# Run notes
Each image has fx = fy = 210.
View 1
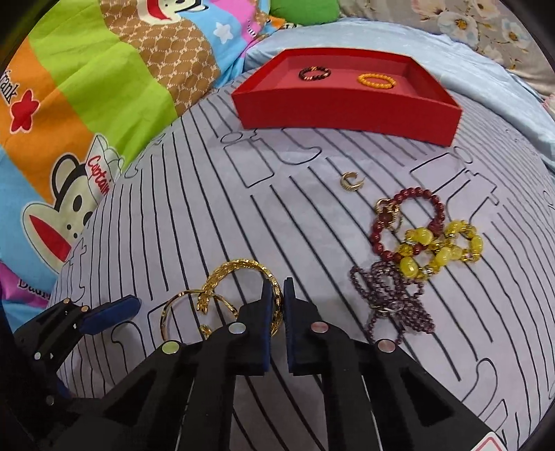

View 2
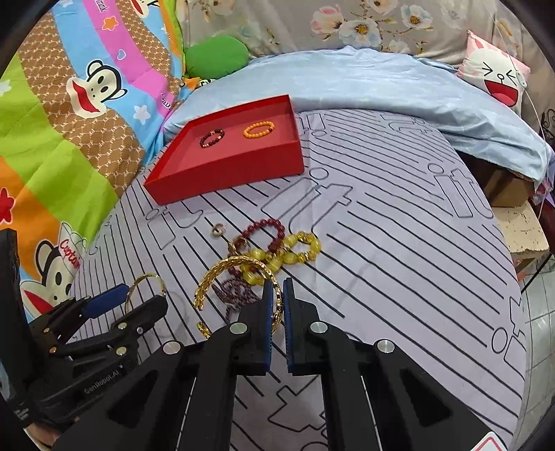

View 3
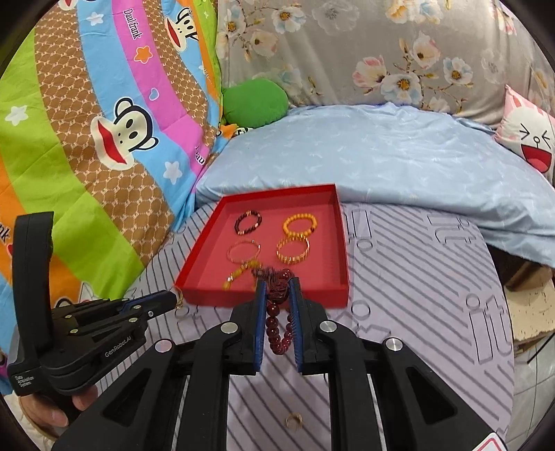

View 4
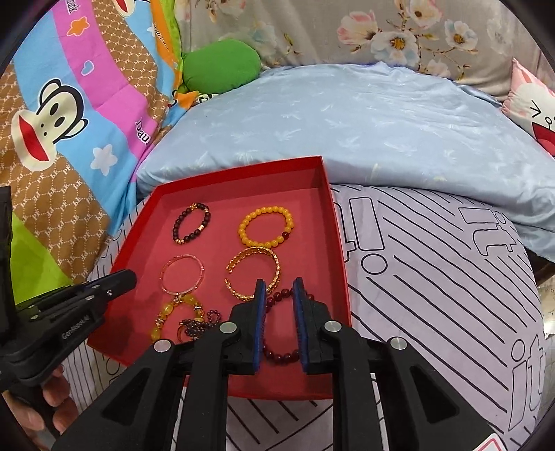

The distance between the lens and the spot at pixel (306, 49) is 67.7 cm.
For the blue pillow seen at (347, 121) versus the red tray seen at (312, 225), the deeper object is the blue pillow.
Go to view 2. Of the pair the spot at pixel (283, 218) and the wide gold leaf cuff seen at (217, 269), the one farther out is the spot at pixel (283, 218).
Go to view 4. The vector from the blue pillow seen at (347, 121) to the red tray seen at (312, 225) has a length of 22.8 cm.
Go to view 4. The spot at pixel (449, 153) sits 23.6 cm from the camera.
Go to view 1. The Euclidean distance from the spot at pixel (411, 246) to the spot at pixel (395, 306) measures 4.3 cm.
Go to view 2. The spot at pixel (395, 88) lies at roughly 38.8 cm from the camera.
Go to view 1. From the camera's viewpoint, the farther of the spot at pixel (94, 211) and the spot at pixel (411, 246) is the spot at pixel (94, 211).
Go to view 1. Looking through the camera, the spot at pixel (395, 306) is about 9.9 cm away.
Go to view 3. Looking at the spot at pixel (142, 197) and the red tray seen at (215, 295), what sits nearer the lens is the red tray seen at (215, 295).
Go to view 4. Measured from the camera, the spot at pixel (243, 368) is 6.1 cm away.
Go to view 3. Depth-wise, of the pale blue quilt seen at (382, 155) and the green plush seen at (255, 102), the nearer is the pale blue quilt.
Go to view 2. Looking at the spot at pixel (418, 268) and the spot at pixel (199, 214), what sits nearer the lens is the spot at pixel (418, 268).
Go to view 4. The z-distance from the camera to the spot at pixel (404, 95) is 42.4 cm.
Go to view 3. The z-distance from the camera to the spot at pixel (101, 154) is 35.0 cm.
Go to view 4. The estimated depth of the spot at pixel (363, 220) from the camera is 22.7 cm.
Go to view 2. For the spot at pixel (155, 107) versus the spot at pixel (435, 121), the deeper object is the spot at pixel (155, 107).
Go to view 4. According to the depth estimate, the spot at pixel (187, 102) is 59.4 cm from the camera.
